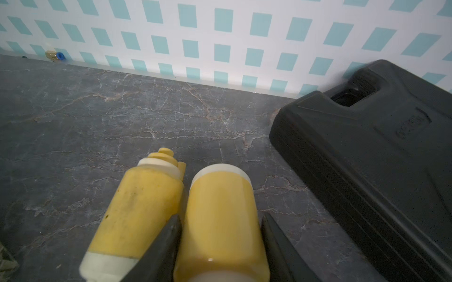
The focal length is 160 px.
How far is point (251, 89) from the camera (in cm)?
33.5
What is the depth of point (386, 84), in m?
0.21
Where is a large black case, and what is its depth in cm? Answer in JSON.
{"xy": [363, 138], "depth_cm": 16.0}
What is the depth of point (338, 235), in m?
0.17
